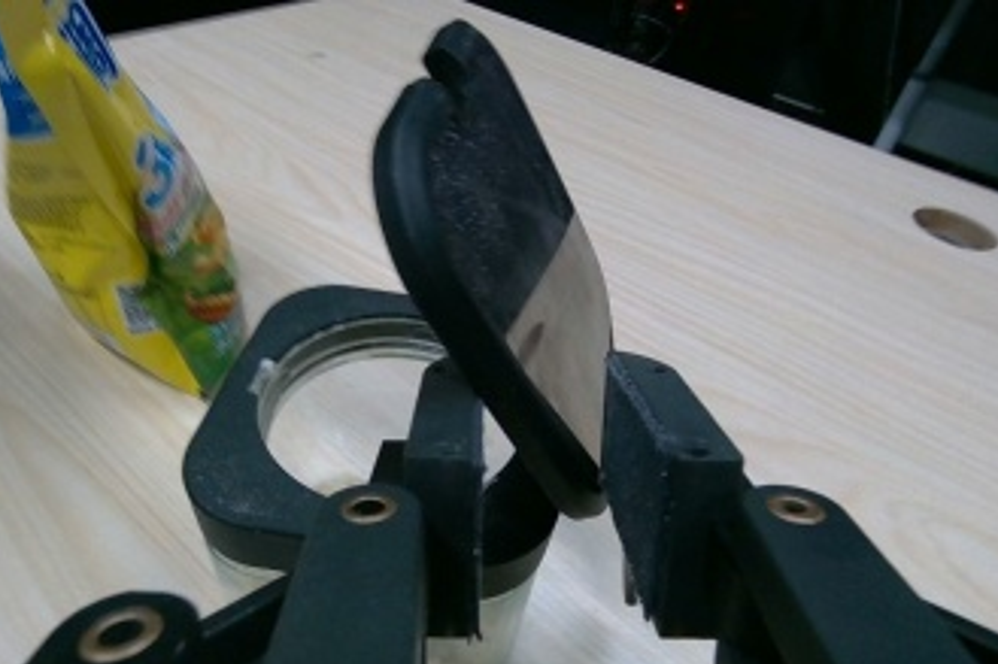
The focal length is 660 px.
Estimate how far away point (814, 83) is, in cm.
182.8
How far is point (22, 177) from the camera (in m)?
0.182
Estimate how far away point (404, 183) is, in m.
0.082
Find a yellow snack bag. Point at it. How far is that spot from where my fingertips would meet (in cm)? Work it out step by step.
Where the fingertips would meet: pixel (539, 402), depth ≈ 11.2 cm
Yellow snack bag: pixel (116, 213), depth ≈ 18.6 cm
Forward = object depth - fingertip depth = 18.6 - 11.2 = 7.4 cm
Right of the fingertips ≈ -11.4 cm
Down from the fingertips ≈ -4.9 cm
Distance = √(forward² + right² + down²) = √(7.4² + (-11.4)² + (-4.9)²) = 14.4 cm
